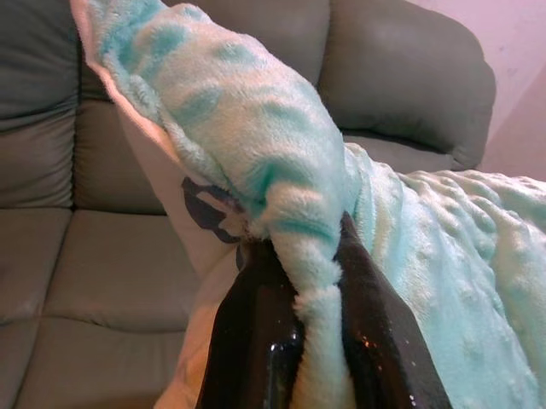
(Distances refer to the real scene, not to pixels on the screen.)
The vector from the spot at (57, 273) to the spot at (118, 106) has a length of 633 mm.
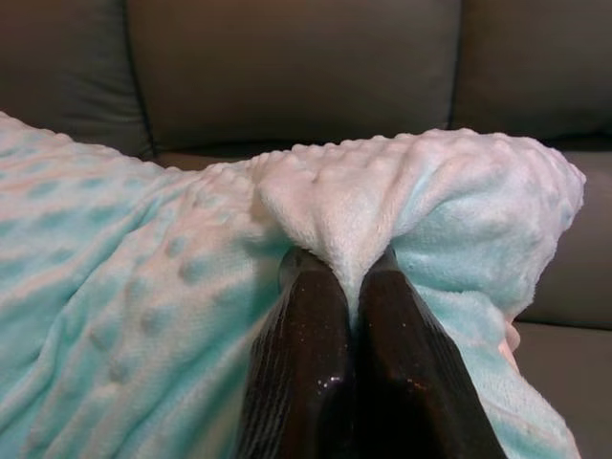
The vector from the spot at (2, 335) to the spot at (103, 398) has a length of 46 mm.
